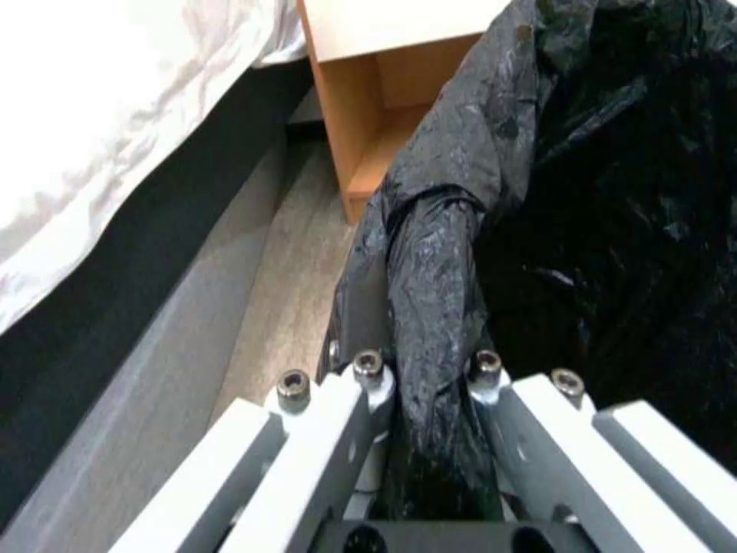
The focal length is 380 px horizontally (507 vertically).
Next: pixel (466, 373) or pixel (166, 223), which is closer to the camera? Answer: Pixel (466, 373)
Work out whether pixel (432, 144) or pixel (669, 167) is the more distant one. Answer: Pixel (669, 167)
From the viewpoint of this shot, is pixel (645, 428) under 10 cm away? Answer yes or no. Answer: Yes
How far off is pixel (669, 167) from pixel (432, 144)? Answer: 12.5 cm
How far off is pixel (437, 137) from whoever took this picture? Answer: 12.6 cm
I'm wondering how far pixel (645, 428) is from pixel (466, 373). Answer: 3.8 cm
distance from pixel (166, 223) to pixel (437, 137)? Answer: 46.4 cm
